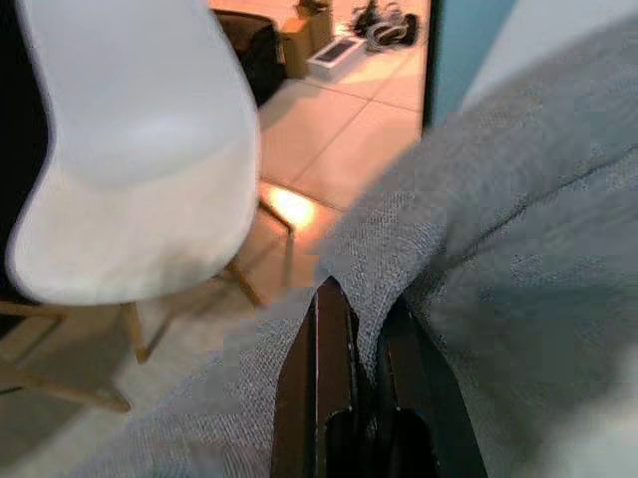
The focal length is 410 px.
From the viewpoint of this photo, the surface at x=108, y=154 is 32.8 inches away.
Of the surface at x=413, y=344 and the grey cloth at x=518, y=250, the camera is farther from the grey cloth at x=518, y=250.
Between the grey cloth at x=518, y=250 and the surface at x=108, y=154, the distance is 35.3 inches.
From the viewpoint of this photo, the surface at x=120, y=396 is 34.9 inches away.
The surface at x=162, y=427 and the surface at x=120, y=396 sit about 37.2 inches from each other.
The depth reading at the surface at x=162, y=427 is 3.6 inches.
